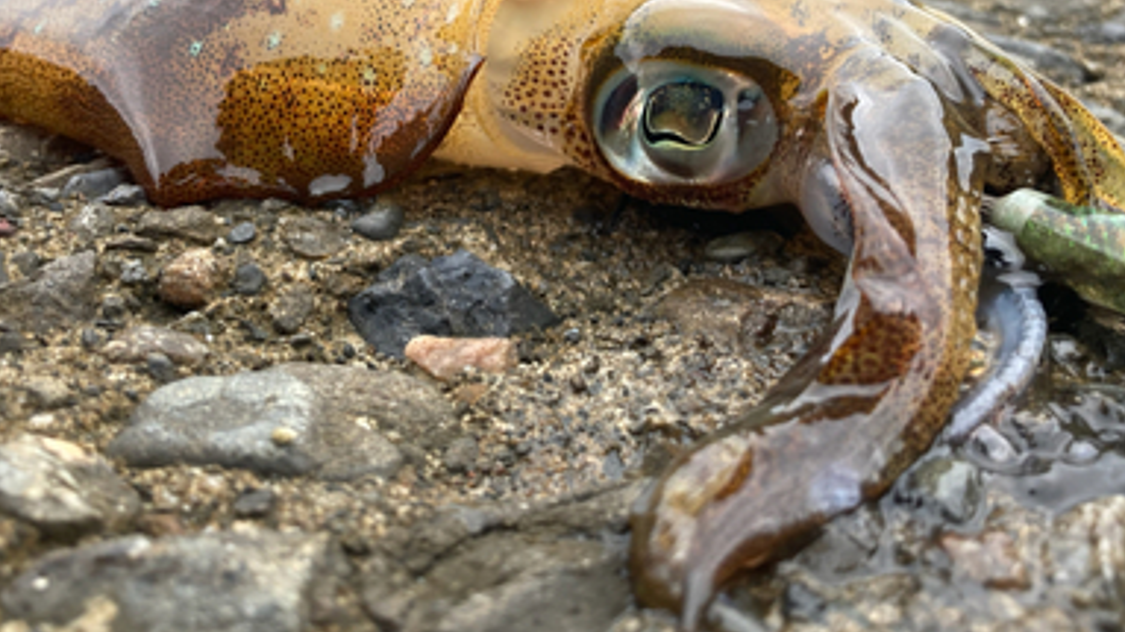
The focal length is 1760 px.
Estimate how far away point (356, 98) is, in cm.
20.1
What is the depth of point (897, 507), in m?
0.158
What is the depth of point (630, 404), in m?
0.177
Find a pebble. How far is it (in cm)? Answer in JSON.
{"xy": [301, 407], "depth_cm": 17.3}
